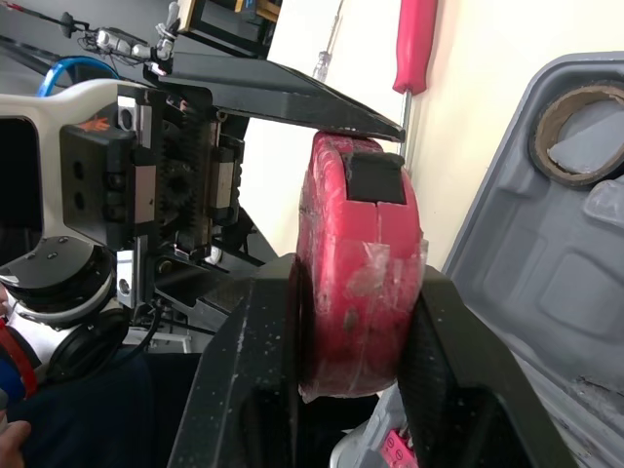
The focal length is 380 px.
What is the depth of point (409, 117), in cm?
25.9
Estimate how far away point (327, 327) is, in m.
0.068
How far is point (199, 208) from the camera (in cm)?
14.7
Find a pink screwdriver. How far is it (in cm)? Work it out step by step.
Pixel: (416, 19)
Edges: (397, 63), (427, 66)
Size in the image = sqrt((427 - 397)**2 + (66 - 63)**2) = 30 px
Actual size ~ 2.0 cm
Distance from the camera = focal length * actual size / size in the image = 380 * 2.0 / 30 = 25.3 cm
